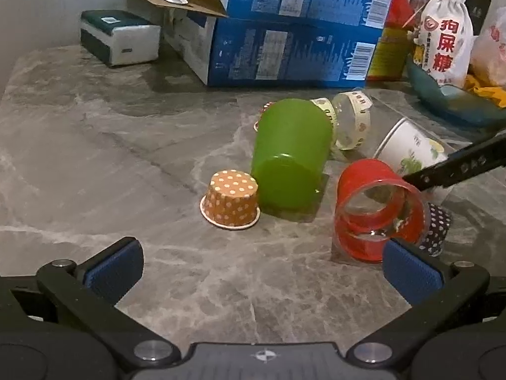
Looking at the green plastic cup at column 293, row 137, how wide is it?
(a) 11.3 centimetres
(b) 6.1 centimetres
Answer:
(b)
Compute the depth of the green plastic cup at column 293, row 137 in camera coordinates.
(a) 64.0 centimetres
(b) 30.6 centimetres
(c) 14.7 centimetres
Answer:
(b)
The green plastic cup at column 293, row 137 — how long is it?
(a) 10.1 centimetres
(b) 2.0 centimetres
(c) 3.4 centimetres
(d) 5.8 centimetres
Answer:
(a)
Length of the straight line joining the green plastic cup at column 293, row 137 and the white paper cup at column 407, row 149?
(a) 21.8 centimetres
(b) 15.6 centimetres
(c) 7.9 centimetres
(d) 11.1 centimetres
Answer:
(d)
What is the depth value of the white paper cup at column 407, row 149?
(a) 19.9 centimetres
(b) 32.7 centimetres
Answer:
(b)
